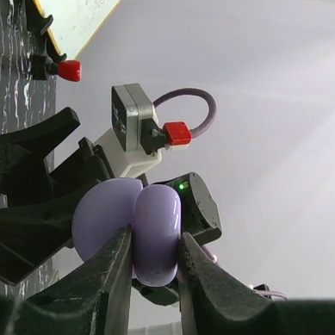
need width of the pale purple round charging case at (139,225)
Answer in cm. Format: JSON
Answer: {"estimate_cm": 1.9}
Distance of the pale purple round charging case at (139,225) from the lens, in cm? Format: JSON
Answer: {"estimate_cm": 13.7}
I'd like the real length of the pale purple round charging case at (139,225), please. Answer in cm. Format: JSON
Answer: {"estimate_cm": 4.3}
